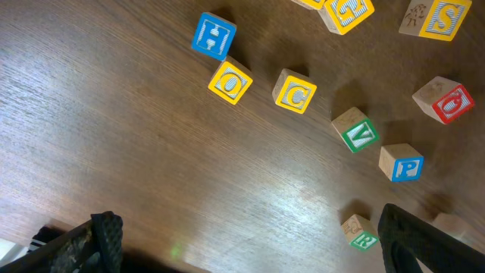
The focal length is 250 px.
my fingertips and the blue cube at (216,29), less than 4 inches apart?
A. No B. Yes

A. No

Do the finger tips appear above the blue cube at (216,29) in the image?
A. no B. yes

A. no

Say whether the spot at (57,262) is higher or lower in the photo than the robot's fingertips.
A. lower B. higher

A. lower

